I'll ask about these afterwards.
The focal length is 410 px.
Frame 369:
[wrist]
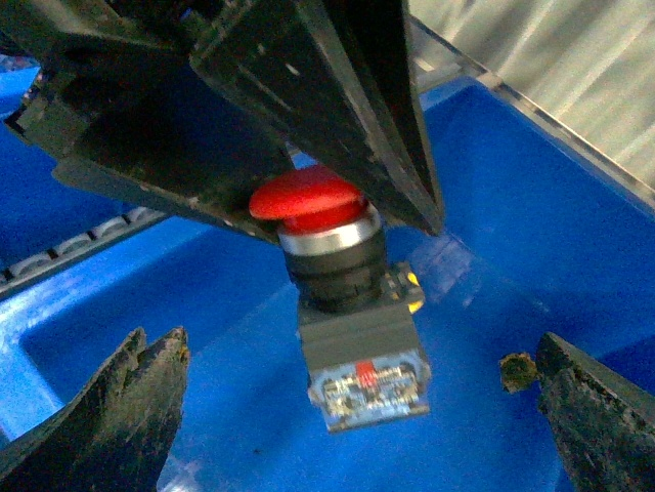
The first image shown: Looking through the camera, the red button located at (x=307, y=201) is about 9.4 cm away.
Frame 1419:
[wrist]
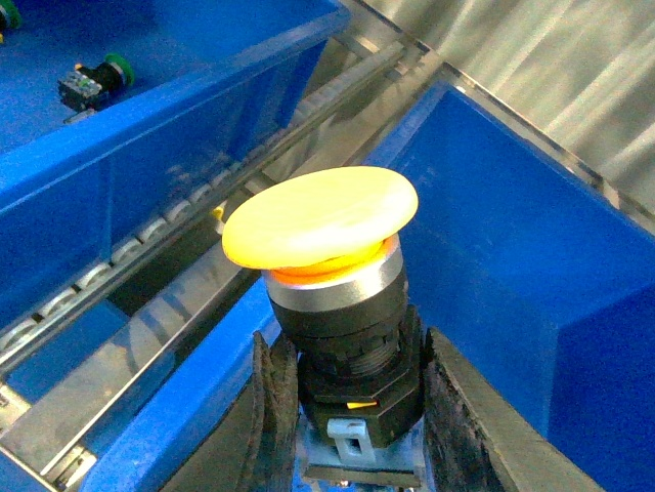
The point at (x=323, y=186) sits 8.9 cm from the camera.
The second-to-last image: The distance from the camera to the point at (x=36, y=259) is 36.9 cm.
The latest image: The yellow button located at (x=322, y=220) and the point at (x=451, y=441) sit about 4.9 cm from each other.
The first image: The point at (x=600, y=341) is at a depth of 47.2 cm.
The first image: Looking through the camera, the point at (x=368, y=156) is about 7.5 cm away.
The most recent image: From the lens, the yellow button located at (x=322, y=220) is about 7.4 cm away.
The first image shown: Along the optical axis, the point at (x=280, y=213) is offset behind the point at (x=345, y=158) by 2.1 cm.
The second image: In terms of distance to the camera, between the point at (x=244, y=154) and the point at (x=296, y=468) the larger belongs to the point at (x=244, y=154).
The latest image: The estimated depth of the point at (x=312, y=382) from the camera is 8.7 cm.
